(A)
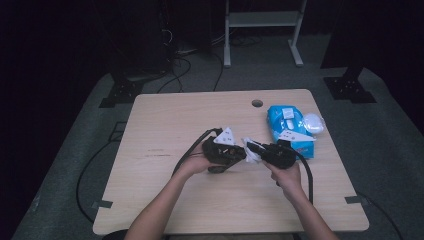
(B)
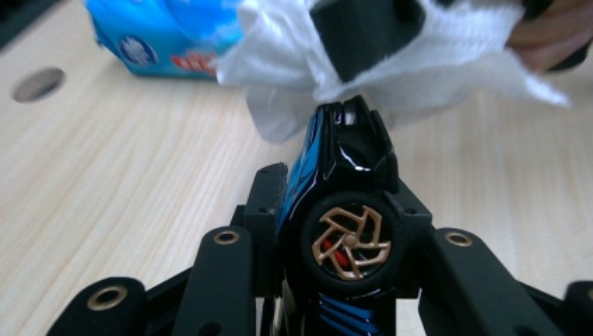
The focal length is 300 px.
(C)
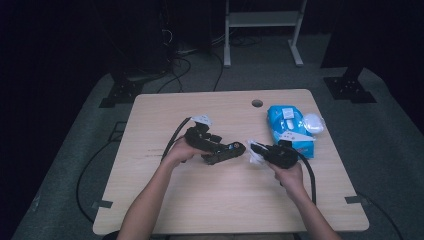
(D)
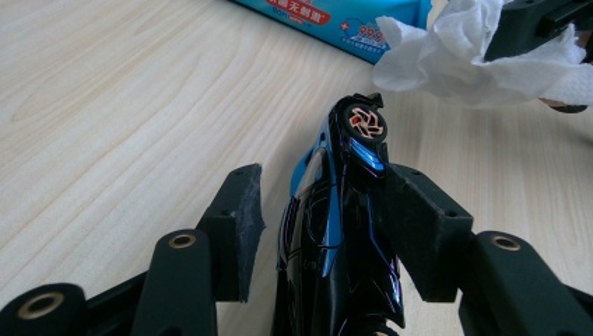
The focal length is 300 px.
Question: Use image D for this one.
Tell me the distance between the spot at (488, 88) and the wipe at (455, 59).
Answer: About 27 mm.

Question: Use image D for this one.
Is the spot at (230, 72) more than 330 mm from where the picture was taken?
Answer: No.

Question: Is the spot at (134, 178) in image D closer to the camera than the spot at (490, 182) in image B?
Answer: Yes.

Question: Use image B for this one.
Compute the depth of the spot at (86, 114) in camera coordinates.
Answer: About 267 mm.

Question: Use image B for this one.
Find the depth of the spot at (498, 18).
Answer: About 81 mm.

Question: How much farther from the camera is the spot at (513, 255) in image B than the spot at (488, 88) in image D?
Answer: 24 mm.

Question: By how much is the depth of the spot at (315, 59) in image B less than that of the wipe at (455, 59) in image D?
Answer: 60 mm.

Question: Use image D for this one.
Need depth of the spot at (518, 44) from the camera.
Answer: About 125 mm.

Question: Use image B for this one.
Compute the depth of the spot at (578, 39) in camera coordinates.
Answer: About 126 mm.

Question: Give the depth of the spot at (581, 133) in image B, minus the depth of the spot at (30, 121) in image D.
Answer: 42 mm.

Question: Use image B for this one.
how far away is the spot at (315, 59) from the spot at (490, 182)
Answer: About 174 mm.

